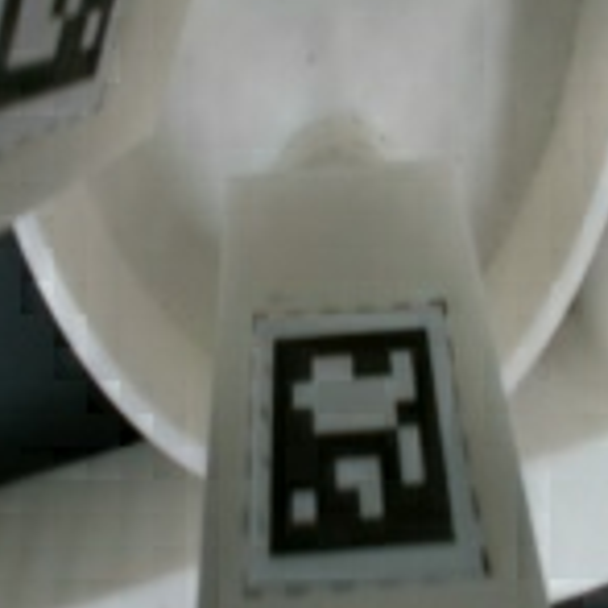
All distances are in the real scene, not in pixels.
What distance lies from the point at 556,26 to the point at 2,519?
0.400 ft

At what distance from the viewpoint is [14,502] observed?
142 mm

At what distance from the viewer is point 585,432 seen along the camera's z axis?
0.391 ft

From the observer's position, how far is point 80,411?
14.3 cm

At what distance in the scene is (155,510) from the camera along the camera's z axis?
0.425 ft

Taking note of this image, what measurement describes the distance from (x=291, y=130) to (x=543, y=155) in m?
0.046

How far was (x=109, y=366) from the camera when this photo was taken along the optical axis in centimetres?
10.9

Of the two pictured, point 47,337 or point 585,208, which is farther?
point 47,337

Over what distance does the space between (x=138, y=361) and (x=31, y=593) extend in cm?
3.6

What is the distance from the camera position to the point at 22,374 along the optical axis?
0.461ft

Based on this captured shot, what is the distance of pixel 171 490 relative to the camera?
13.2cm

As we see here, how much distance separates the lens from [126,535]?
128 millimetres

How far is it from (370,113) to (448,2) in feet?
0.059

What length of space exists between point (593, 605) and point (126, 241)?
12.5 cm

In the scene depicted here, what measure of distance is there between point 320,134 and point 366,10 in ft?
0.049

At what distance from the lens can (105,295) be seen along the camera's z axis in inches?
4.42

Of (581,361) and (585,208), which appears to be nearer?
(585,208)

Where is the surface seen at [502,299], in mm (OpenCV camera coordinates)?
(36, 0, 116)

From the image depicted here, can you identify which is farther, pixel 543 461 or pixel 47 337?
pixel 47 337

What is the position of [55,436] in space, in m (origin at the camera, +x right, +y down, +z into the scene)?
(-0.054, 0.016, 0.144)

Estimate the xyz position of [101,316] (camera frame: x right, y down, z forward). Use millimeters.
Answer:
(-34, 1, 110)
